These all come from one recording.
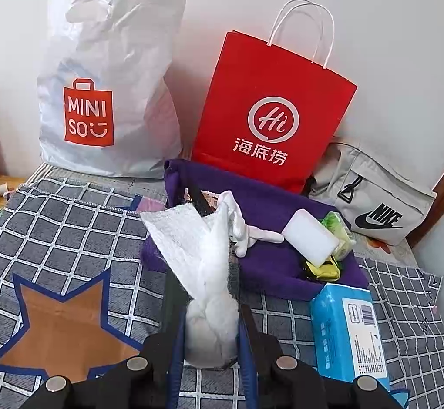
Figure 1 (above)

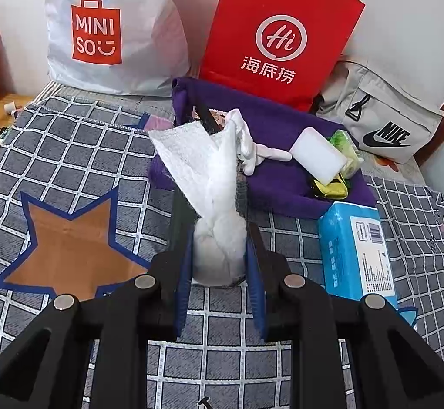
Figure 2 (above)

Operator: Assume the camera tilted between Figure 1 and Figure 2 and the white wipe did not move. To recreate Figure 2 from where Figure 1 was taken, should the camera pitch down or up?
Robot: Down.
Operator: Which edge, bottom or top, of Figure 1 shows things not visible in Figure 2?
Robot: Top.
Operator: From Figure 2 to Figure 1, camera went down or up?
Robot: Up.
